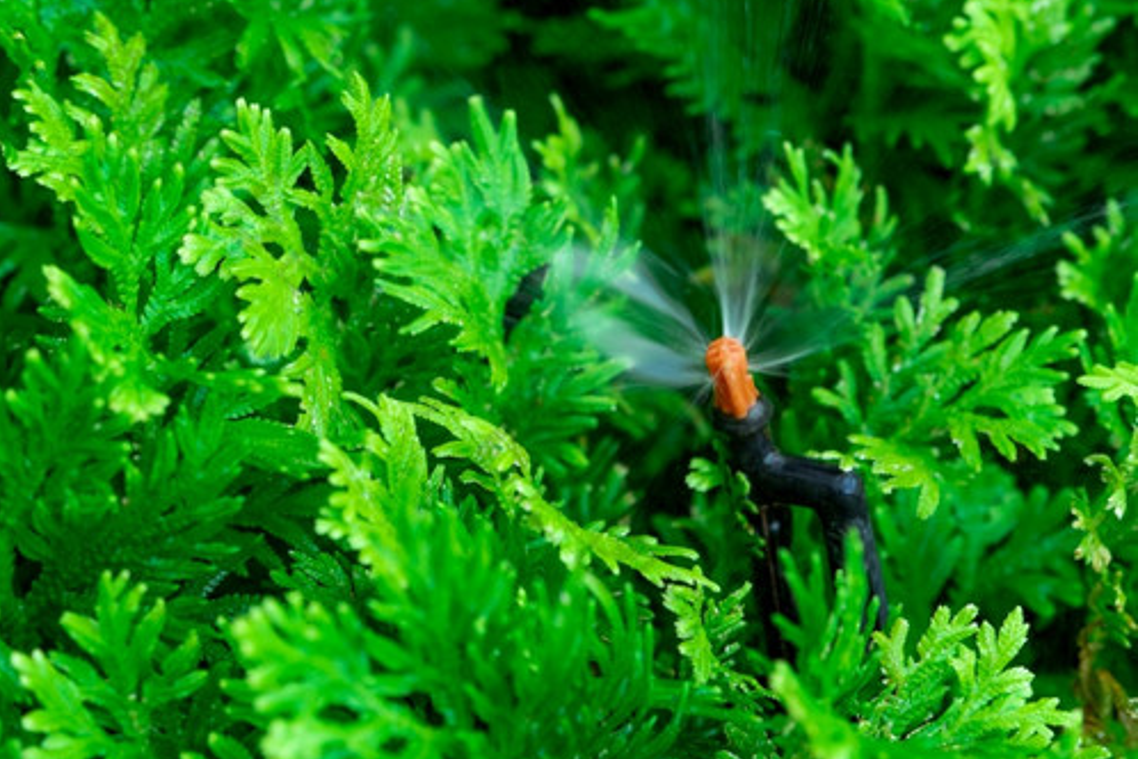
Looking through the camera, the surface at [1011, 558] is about 61 centimetres away.
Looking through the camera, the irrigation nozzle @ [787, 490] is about 56 centimetres away.
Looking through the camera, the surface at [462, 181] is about 56 centimetres away.
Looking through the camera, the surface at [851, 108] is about 68 centimetres away.
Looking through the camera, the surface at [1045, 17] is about 64 centimetres away.
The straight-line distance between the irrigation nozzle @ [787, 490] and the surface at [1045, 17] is 16 centimetres.
